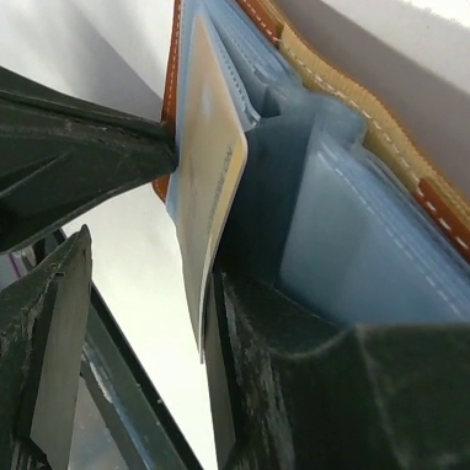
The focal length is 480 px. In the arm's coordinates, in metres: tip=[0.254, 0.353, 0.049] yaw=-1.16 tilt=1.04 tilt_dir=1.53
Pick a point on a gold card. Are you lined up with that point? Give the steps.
Gold card: at (213, 153)
Spot straight below the gripper: (186, 224)
Error right in the picture ≈ 0.021 m
Error up in the picture ≈ 0.035 m
Picture right, in the arm's axes = (cos(yaw), sin(yaw)) = (cos(-1.16), sin(-1.16)) = (0.399, -0.917)
Picture up, in the arm's axes = (-sin(yaw), cos(yaw)) = (0.917, 0.399)
Move = error right × picture right + error up × picture up = 0.021 × (0.399, -0.917) + 0.035 × (0.917, 0.399) = (0.040, -0.005) m
Goal = tip + move = (0.254, 0.353) + (0.040, -0.005) = (0.294, 0.348) m
Length of the move = √(0.040² + (-0.005)²) = 0.040 m
Lined up (within 0.02 m)? 0.040 ≥ 0.02, so no
